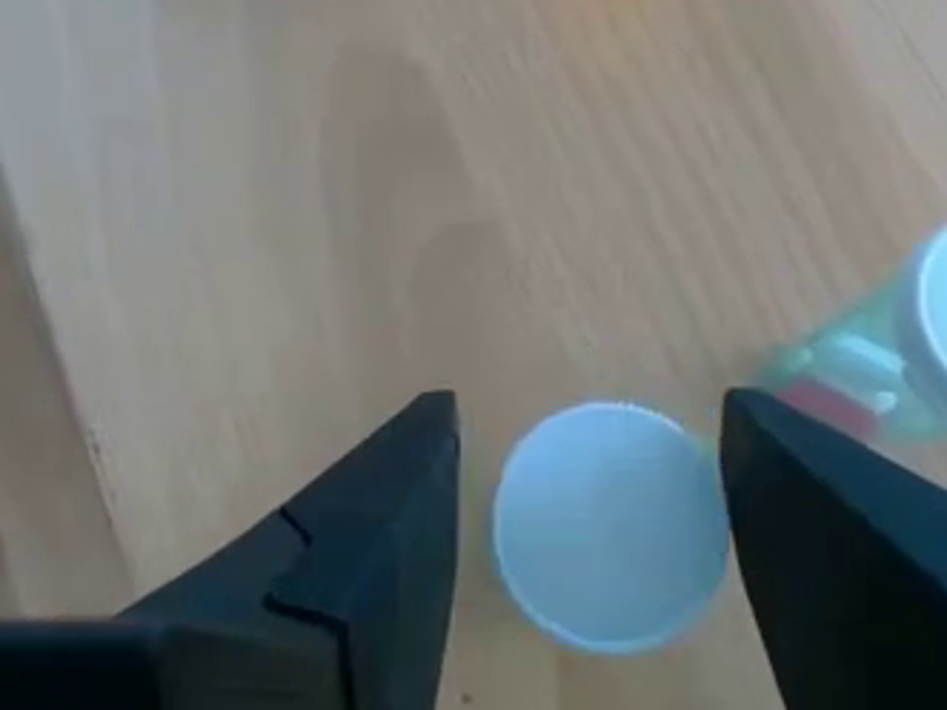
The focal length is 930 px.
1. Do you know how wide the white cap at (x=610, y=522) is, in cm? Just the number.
2.5
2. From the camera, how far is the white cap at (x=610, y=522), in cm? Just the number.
9.7
